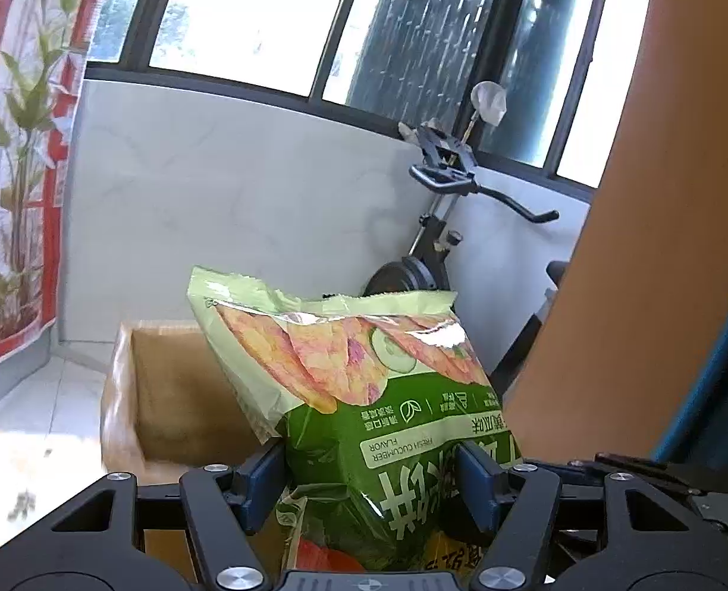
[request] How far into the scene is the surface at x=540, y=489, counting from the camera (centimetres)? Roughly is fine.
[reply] 8
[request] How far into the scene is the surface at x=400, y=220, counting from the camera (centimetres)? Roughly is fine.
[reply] 195
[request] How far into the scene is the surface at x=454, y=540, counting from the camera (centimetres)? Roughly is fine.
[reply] 12
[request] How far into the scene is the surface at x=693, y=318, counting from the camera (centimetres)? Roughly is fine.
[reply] 48
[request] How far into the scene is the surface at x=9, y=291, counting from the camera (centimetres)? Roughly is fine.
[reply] 96
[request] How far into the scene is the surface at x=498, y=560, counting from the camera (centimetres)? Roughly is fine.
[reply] 6
